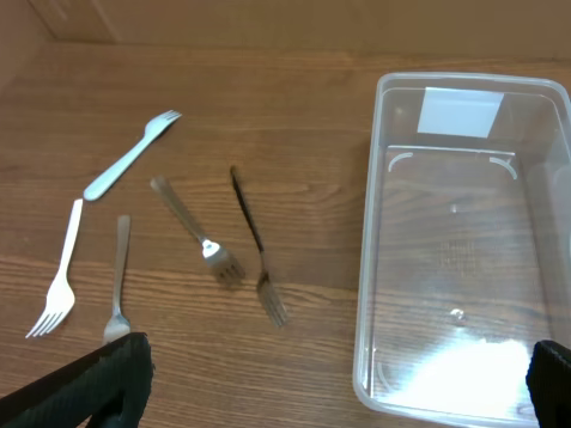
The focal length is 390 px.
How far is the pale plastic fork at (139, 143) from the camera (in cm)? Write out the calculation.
Real size ≈ 15.4 cm
Edge pixels: (85, 198), (173, 110)
Size in pixels = √((173 − 85)² + (198 − 110)²) = 124 px
Depth = focal length × real size / size in pixels = 390 × 15.4 / 124 = 48.4 cm
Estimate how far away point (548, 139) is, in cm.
39.6
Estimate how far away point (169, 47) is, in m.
0.60
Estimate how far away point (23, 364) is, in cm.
34.7
